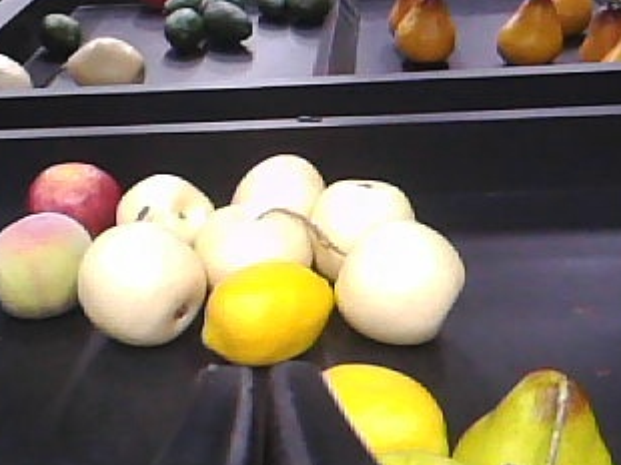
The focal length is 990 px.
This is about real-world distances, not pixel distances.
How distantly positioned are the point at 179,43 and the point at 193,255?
2.355ft

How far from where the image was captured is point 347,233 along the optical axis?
702 mm

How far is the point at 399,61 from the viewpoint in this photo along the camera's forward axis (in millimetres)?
1275

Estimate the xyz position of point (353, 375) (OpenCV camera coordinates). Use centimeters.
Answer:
(2.2, 7.6, 53.2)

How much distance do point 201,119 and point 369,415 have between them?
1.736 ft

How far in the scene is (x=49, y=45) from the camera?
132.4 centimetres

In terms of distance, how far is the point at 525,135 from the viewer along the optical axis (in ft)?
2.836

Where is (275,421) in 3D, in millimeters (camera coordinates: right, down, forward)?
(-4, 19, 103)

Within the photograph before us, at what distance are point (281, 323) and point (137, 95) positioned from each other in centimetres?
41.8

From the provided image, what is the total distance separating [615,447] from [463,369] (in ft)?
0.348

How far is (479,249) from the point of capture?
78.8 centimetres

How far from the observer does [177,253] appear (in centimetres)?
65.9

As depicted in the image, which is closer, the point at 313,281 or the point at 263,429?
the point at 263,429

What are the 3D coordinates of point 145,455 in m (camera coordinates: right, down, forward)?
(-0.095, 0.128, 0.569)

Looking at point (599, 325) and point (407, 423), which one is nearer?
point (407, 423)

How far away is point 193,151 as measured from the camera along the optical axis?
87.2 cm

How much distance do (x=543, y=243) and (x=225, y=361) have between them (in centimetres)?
28.7

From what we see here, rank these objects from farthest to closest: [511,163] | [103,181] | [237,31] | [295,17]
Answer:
1. [295,17]
2. [237,31]
3. [511,163]
4. [103,181]

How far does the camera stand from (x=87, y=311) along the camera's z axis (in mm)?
657

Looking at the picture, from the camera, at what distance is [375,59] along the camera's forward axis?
4.213ft

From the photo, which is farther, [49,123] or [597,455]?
[49,123]

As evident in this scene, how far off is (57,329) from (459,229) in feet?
1.098

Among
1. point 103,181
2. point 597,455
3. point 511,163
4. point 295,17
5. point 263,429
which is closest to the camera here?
point 263,429
